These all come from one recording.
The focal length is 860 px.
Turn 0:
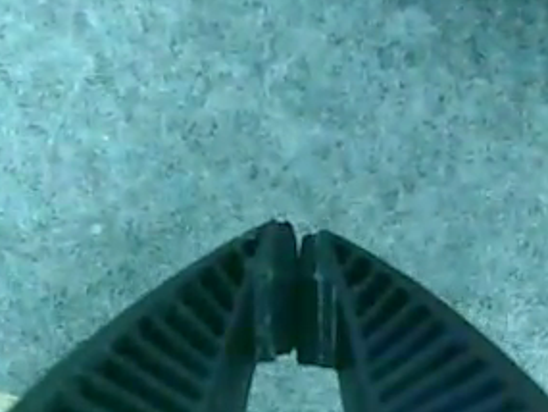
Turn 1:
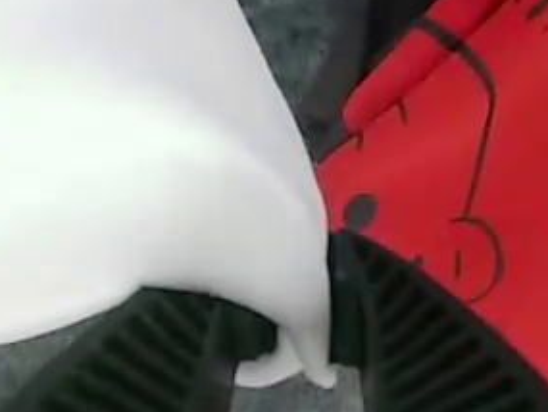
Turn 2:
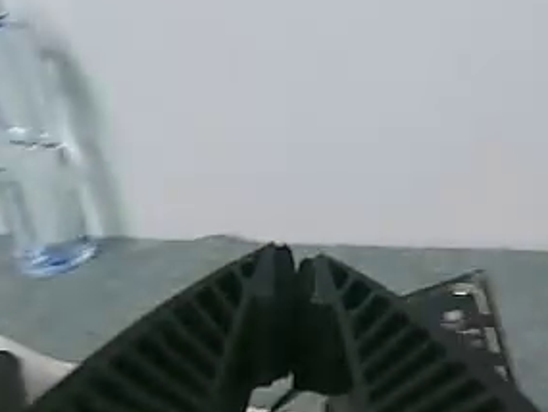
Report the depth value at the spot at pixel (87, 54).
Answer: 71.4 cm
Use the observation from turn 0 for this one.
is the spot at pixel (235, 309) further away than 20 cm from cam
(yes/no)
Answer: no
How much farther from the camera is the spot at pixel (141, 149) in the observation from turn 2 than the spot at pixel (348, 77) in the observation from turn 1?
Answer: 46.5 cm
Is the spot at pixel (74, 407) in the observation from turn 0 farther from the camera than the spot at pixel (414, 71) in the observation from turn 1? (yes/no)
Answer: no
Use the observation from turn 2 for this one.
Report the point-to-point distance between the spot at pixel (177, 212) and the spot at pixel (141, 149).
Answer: 6.2 cm
